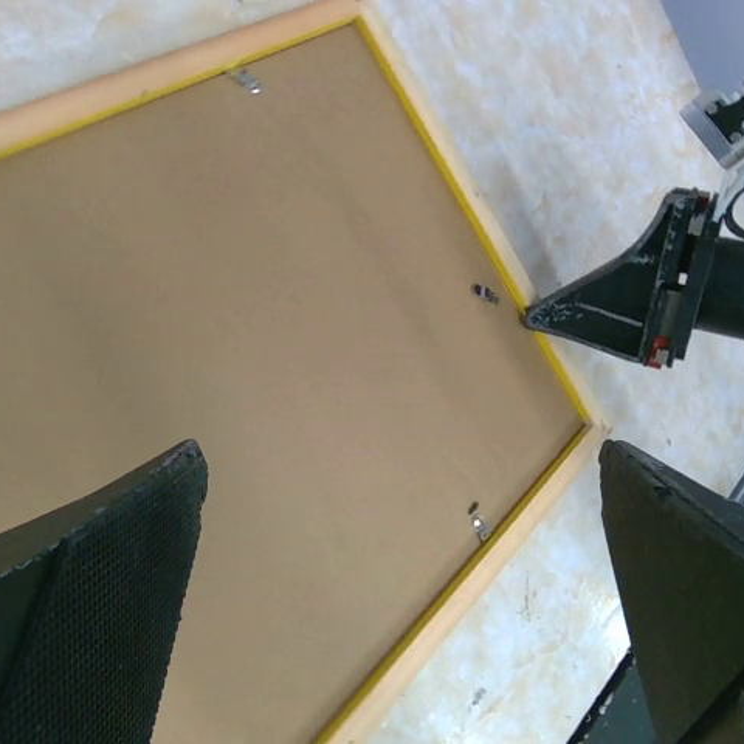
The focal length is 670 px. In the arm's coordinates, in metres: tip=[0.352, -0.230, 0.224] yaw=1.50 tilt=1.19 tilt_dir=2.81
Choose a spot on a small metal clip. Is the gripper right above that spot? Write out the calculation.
Small metal clip: at (239, 73)
Going straight down, the gripper lands at: (169, 499)
Gap right in the image ≈ 0.015 m
Gap up in the image ≈ 0.233 m
Image right, in the arm's axes = (cos(yaw), sin(yaw)) = (cos(1.50), sin(1.50)) = (0.071, 0.997)
Image up, in the arm's axes = (-sin(yaw), cos(yaw)) = (-0.997, 0.071)
Move = gap right * image right + gap up * image up = 0.015 * (0.071, 0.997) + 0.233 * (-0.997, 0.071) = (-0.231, 0.031) m
Goal = tip + move = (0.352, -0.230) + (-0.231, 0.031) = (0.121, -0.199) m
Distance to move = sqrt((-0.231)^2 + 0.031^2) = 0.233 m
Lined up (within 0.02 m)? 0.233 >= 0.02, so no
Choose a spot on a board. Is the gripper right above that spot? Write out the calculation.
Board: at (188, 275)
Going straight down, the gripper lands at: (169, 499)
Gap right in the image ≈ -0.002 m
Gap up in the image ≈ 0.111 m
Image right, in the arm's axes = (cos(yaw), sin(yaw)) = (cos(1.50), sin(1.50)) = (0.071, 0.997)
Image up, in the arm's axes = (-sin(yaw), cos(yaw)) = (-0.997, 0.071)
Move = gap right * image right + gap up * image up = -0.002 * (0.071, 0.997) + 0.111 * (-0.997, 0.071) = (-0.111, 0.006) m
Goal = tip + move = (0.352, -0.230) + (-0.111, 0.006) = (0.241, -0.224) m
Distance to move = sqrt((-0.111)^2 + 0.006^2) = 0.111 m
Lined up (within 0.02 m)? 0.111 >= 0.02, so no
